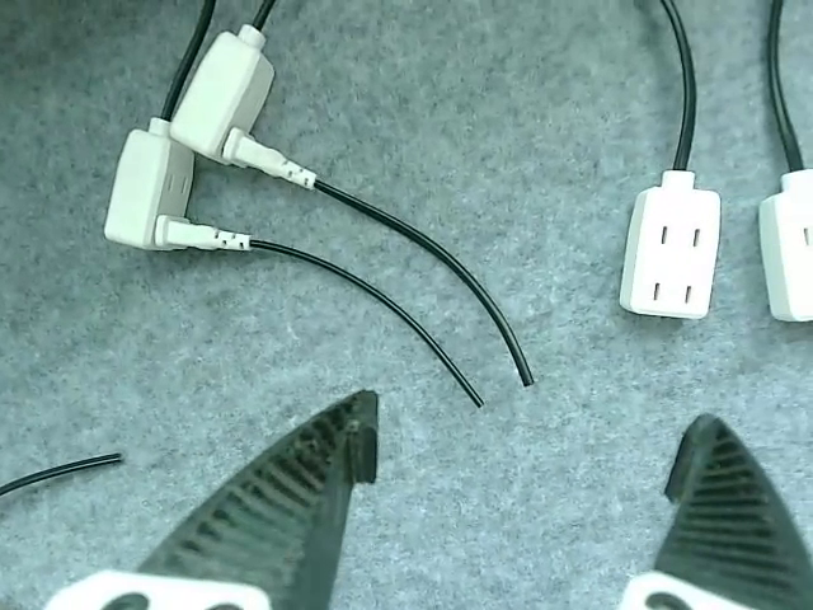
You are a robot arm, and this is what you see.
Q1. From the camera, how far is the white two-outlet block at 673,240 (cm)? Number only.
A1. 22.0

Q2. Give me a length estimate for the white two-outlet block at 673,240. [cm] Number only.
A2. 5.6

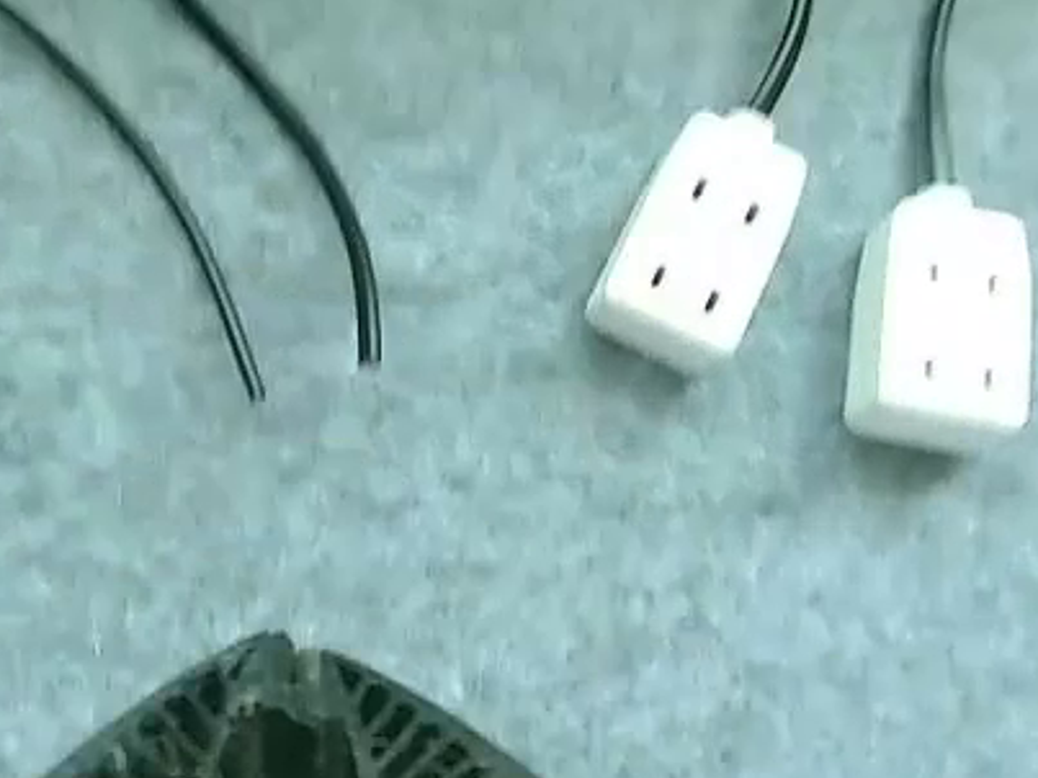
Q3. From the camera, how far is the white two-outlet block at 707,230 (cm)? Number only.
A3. 23.6

